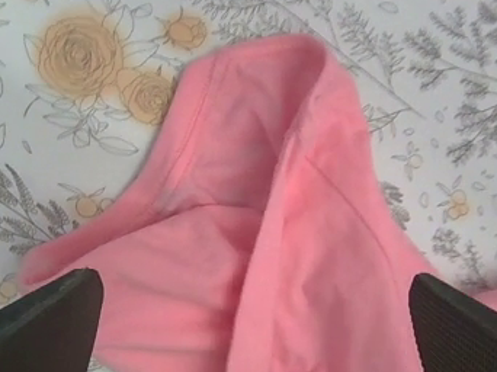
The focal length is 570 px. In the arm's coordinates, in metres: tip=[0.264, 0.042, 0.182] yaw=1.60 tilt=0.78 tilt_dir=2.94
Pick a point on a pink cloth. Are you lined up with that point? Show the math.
Pink cloth: at (256, 265)
Spot straight below the gripper: (188, 214)
Gap right in the image ≈ 0.033 m
Gap up in the image ≈ -0.025 m
Image right, in the arm's axes = (cos(yaw), sin(yaw)) = (cos(1.60), sin(1.60)) = (-0.029, 1.000)
Image up, in the arm's axes = (-sin(yaw), cos(yaw)) = (-1.000, -0.029)
Move = gap right · image right + gap up · image up = 0.033 · (-0.029, 1.000) + (-0.025) · (-1.000, -0.029) = (0.024, 0.034) m
Target = tip + move = (0.264, 0.042) + (0.024, 0.034) = (0.288, 0.076) m
Distance to move = √(0.024² + 0.034²) = 0.042 m
Lined up (within 0.02 m)? 0.042 ≥ 0.02, so no
